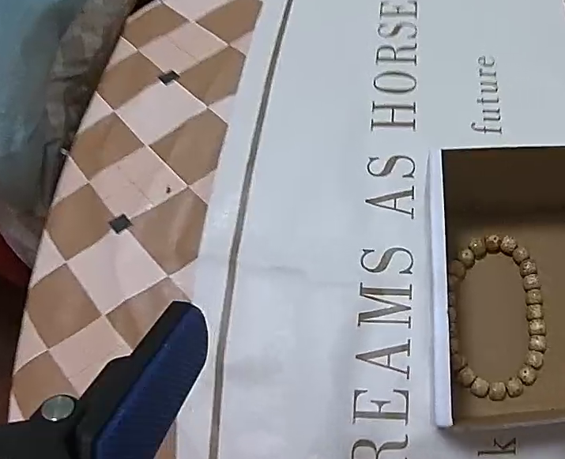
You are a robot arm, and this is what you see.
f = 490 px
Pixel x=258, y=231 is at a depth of 29cm.
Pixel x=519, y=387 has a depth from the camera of 21cm.
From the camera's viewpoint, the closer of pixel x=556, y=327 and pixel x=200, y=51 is pixel x=556, y=327.
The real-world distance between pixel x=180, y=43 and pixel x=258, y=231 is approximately 18cm.
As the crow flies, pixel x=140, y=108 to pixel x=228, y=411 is 22cm.
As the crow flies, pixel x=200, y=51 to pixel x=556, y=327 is 32cm.
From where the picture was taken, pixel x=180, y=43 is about 37cm away.
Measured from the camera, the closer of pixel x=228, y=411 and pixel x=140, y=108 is pixel x=228, y=411.
